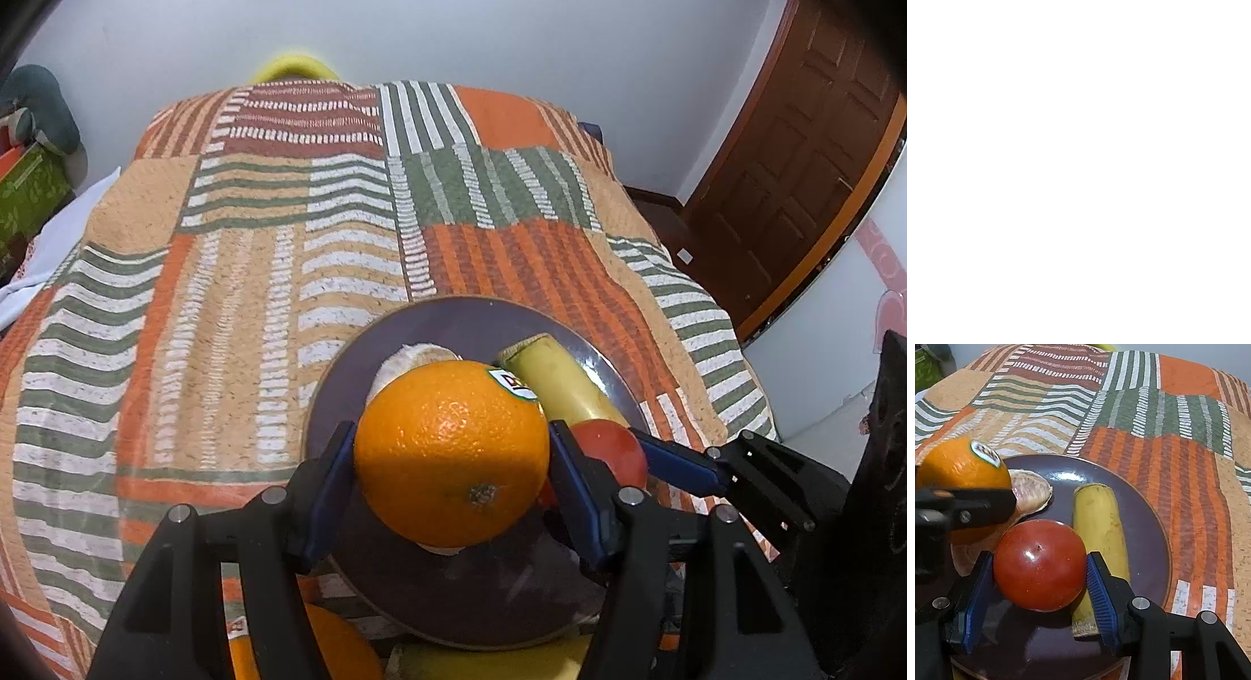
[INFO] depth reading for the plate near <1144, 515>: 7.4 inches.
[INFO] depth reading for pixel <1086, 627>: 4.6 inches.
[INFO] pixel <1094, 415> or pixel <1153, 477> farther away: Pixel <1094, 415>.
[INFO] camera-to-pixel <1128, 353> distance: 17.0 inches.
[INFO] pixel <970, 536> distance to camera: 4.7 inches.
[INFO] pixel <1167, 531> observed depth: 7.6 inches.
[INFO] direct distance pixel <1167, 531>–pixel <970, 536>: 6.0 inches.
